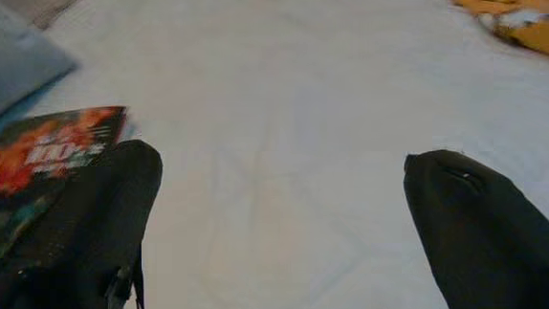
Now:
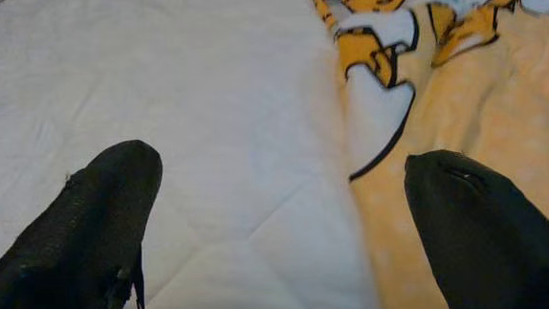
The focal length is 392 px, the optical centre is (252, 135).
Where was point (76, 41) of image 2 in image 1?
[207, 50]
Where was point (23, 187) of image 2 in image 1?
[234, 248]
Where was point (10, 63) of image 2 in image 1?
[135, 69]
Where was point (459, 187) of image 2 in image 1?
on the gripper
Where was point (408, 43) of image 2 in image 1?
out of view
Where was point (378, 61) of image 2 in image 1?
out of view
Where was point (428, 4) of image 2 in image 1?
out of view
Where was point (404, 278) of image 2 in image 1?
out of view
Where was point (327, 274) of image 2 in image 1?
out of view
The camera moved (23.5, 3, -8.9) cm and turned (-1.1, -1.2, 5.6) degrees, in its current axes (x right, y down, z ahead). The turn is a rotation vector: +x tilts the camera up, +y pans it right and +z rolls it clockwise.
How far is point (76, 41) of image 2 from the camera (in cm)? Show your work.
Match in image 1: (207, 50)
Lens distortion: small
Corrected for the turn = (207, 50) rotated by (1.1, 1.2, -5.6) degrees = (207, 47)
Parallax in x = 207 − 76 = 131 px
Pixels from centre = 207 − 252 = -45 px
Depth = (focal length × move right − pixels from centre × move ahead) / parallax = (392 × 23.5 − (-45) × (-8.9)) / 131 = (9212 − 400.5) / 131 = 8811.5 / 131 = 67.3 cm
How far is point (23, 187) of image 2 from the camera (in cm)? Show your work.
Match in image 1: (234, 248)
Lens distortion: small
Corrected for the turn = (234, 248) rotated by (1.1, 1.2, -5.6) degrees = (253, 241)
Parallax in x = 253 − 23 = 230 px
Pixels from centre = 253 − 252 = 1 px
Depth = (focal length × move right − pixels from centre × move ahead) / parallax = (392 × 23.5 − 1 × (-8.9)) / 230 = (9212 − (-8.9)) / 230 = 9220.9 / 230 = 40.1 cm
